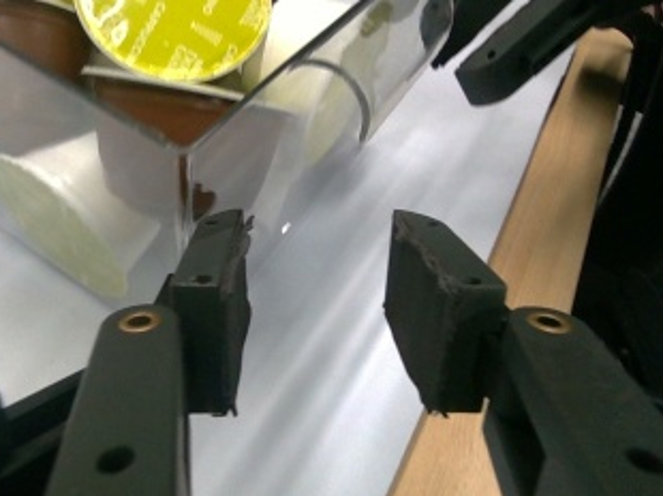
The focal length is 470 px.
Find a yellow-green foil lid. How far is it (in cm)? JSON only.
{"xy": [180, 39], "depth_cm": 12.6}
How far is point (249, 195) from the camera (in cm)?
11.0
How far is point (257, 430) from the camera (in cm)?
14.8
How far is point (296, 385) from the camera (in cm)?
15.8
